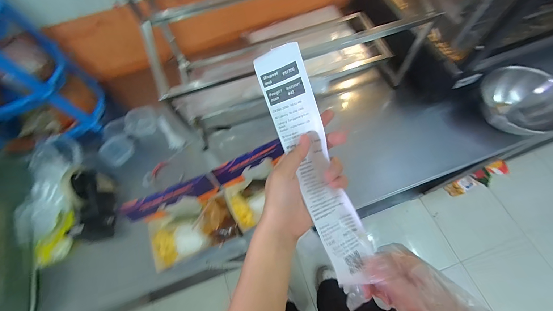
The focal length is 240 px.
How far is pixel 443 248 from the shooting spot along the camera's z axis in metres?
1.258

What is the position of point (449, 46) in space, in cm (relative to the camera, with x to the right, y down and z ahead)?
(41.7, -26.2, 57.0)

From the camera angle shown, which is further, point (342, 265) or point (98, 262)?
point (98, 262)

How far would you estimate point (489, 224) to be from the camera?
4.650 feet

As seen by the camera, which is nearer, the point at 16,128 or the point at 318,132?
the point at 318,132

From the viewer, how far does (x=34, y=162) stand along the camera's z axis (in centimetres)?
59.9

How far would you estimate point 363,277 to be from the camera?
264 millimetres

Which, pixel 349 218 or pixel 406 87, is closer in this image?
pixel 349 218

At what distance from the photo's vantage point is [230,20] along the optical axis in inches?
29.19

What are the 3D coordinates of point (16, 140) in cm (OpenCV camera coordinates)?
(-69.0, -3.9, 62.8)

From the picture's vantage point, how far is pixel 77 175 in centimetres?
54.0

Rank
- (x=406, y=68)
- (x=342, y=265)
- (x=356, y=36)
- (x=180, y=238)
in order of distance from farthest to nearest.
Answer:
(x=356, y=36), (x=406, y=68), (x=180, y=238), (x=342, y=265)

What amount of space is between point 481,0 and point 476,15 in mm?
26

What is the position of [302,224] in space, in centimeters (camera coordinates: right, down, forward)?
(3.0, 8.0, 27.4)

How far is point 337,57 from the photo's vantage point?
0.731m

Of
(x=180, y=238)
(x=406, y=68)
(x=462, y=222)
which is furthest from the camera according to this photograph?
(x=462, y=222)

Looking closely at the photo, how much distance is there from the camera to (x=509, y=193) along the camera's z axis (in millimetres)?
1584

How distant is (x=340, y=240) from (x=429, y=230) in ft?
4.265

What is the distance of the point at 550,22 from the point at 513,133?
0.327m

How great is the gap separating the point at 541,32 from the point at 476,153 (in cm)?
36.8

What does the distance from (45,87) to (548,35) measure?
1.288 m

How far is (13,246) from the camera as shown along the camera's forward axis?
55.2cm

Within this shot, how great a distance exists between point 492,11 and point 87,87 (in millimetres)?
997
